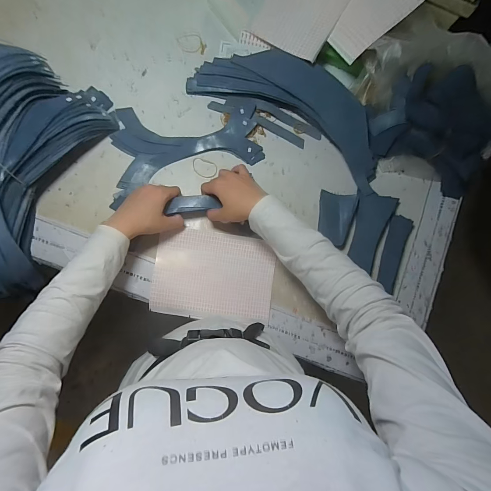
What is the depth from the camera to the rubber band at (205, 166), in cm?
52.3
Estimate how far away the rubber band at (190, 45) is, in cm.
54.4
